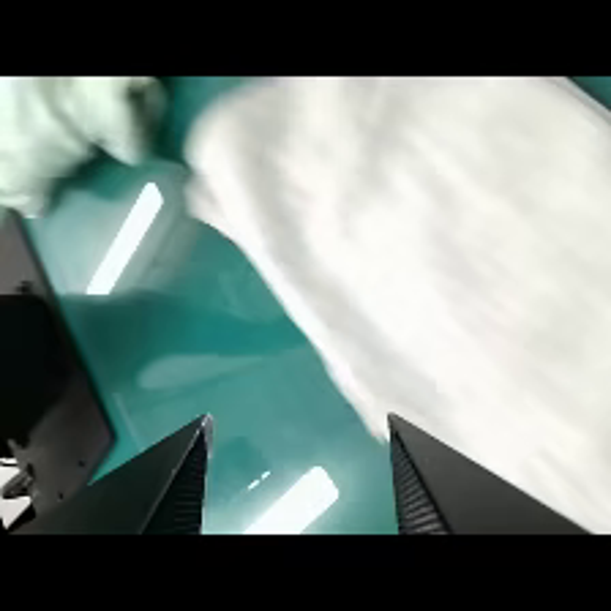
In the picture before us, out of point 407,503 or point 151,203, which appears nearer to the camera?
point 407,503

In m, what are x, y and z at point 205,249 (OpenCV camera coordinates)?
(-0.038, -0.057, 0.397)

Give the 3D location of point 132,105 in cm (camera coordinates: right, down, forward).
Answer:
(-8.2, -14.5, 38.7)

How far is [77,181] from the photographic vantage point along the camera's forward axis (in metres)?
0.50

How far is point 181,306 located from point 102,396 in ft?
0.43

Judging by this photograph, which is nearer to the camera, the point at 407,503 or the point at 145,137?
the point at 407,503

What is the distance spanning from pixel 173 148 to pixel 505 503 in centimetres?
35.1

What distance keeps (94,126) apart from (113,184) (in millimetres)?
59

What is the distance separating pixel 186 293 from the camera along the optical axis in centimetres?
41.5

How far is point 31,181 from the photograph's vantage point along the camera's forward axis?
0.48 meters

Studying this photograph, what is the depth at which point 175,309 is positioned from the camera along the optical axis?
1.390 feet

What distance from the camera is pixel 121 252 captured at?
0.47 m

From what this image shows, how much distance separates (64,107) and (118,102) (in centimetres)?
5.5

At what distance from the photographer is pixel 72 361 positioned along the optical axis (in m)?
0.52

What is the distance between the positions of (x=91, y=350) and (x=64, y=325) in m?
0.04

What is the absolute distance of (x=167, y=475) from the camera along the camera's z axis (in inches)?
5.05

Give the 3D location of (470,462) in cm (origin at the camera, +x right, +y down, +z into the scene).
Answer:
(4.3, 2.6, 13.2)

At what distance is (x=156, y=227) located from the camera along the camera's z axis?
431 millimetres

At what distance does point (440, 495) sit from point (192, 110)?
33.2cm

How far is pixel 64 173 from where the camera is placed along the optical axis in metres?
0.48
